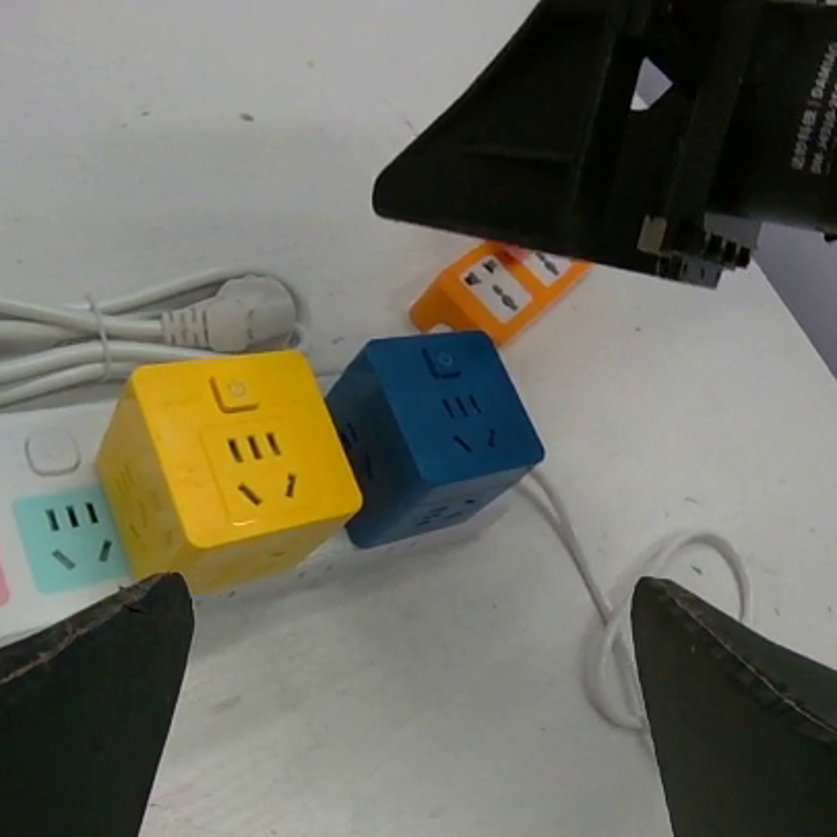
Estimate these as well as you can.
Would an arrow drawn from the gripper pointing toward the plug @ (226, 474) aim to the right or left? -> left
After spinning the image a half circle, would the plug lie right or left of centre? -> right
